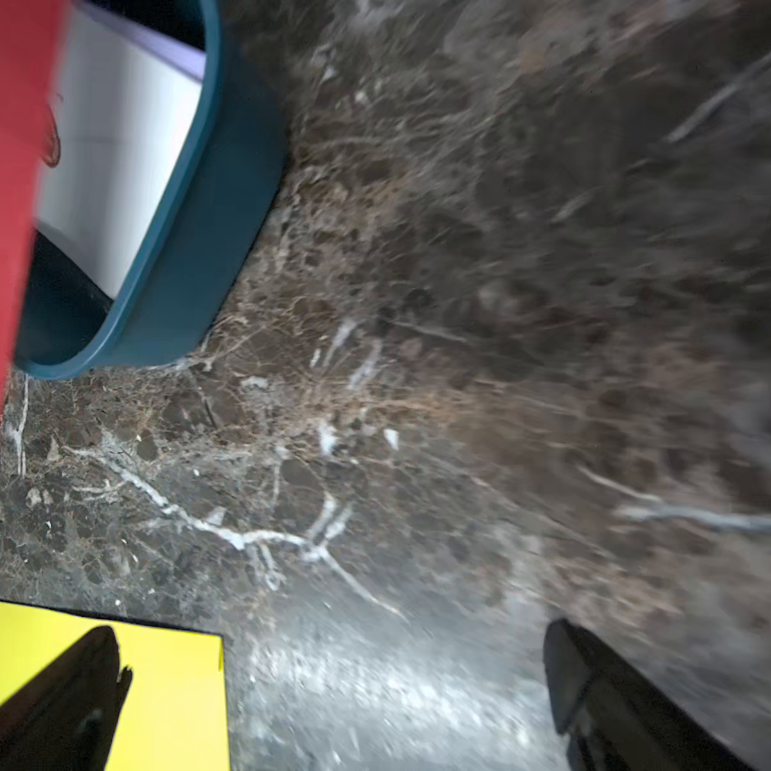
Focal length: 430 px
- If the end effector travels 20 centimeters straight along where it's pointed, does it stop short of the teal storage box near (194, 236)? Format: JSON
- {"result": false}
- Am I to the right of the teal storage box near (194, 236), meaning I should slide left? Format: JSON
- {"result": true}
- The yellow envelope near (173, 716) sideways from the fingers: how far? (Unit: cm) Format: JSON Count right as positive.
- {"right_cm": -8.7}
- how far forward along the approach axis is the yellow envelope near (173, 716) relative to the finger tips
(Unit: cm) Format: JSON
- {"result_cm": 7.4}
